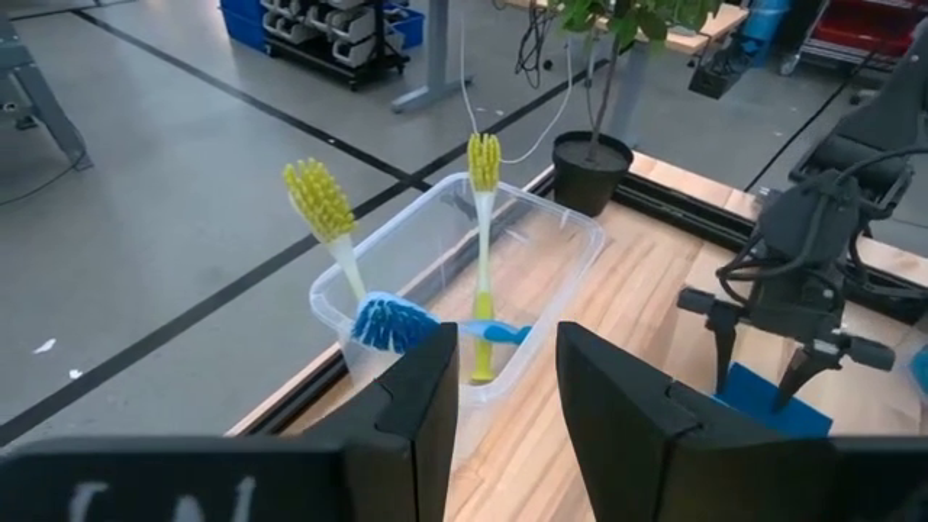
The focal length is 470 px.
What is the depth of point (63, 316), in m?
1.596
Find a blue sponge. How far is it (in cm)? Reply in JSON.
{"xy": [748, 393], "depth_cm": 49.9}
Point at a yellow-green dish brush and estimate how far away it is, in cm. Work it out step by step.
Pixel: (316, 196)
Opposite edges: (317, 237), (352, 213)
Size in pixels = sqrt((352 - 317)^2 + (237 - 213)^2) = 42 px
Real size: about 3.2 cm
Distance from the camera = focal length * real size / size in pixels = 470 * 3.2 / 42 = 35.8 cm
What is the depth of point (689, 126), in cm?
295.9
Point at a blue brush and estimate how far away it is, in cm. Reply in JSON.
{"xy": [395, 325], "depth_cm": 33.9}
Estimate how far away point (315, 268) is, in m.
1.835
